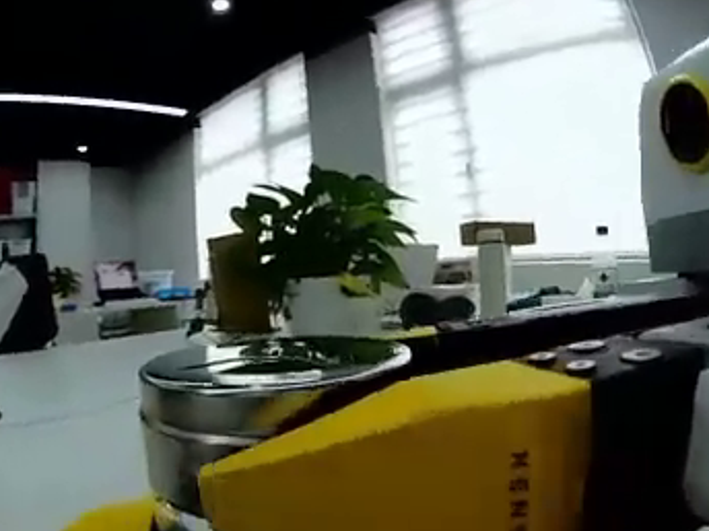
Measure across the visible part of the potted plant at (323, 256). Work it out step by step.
Actual span ≈ 32.0 cm
Edge pixels: (261, 281), (405, 225)
Apparent span = √((405 − 261)² + (281 − 225)²) = 155 px
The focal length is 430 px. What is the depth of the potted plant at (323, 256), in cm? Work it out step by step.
Depth = focal length × actual span / apparent span = 430 × 32.0 / 155 = 88.8 cm
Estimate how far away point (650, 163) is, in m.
0.094
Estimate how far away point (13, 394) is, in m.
0.518
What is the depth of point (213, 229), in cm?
416.9
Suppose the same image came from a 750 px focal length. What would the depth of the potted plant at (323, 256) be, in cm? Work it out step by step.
Depth = focal length × actual span / apparent span = 750 × 32.0 / 155 = 154.8 cm
